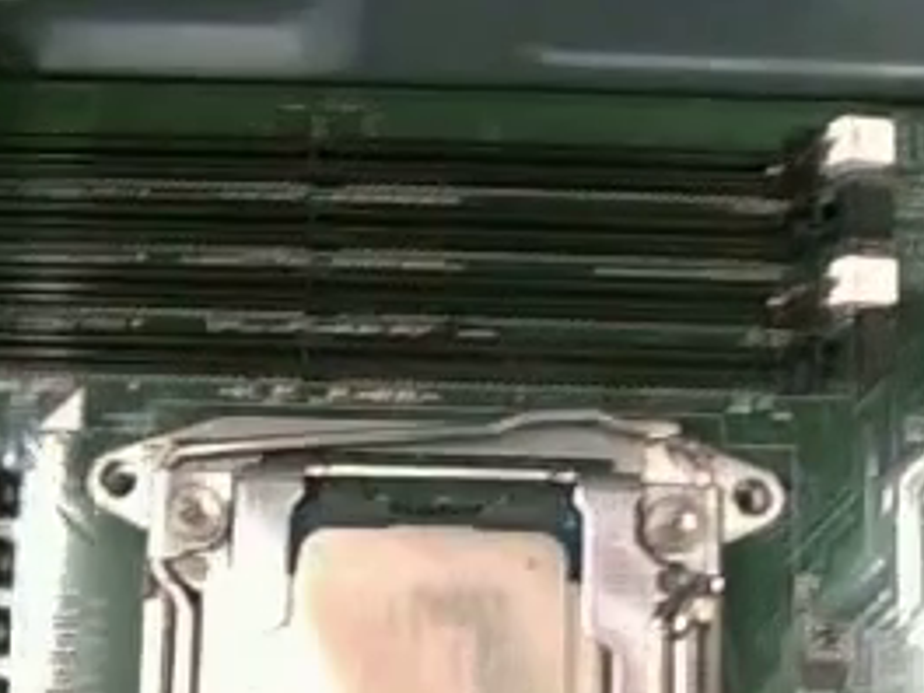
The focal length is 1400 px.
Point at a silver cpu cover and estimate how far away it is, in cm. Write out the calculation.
Location: (435, 635)
Endpoints: (141, 680), (715, 680)
Size in pixels = 715 - 141 = 574 px
Real size ~ 8.2 cm
Distance from the camera = focal length * real size / size in pixels = 1400 * 8.2 / 574 = 20.0 cm
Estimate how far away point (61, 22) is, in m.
0.21
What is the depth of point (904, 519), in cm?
20.7
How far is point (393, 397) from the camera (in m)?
0.21
